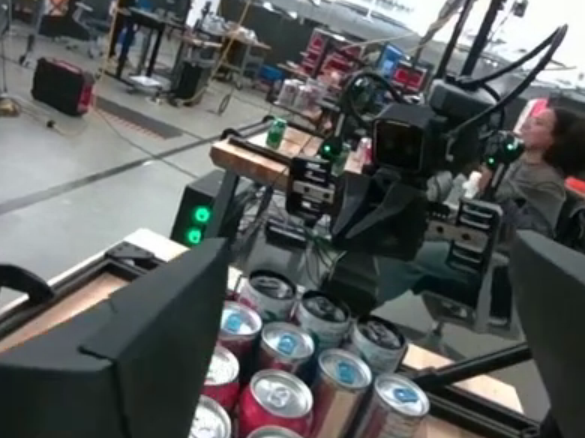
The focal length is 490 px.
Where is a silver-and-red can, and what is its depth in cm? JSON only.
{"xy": [267, 293], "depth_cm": 49.5}
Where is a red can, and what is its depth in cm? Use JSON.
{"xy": [240, 329], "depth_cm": 45.3}
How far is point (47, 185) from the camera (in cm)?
297.6
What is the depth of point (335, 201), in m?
0.41
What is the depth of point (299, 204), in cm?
44.9
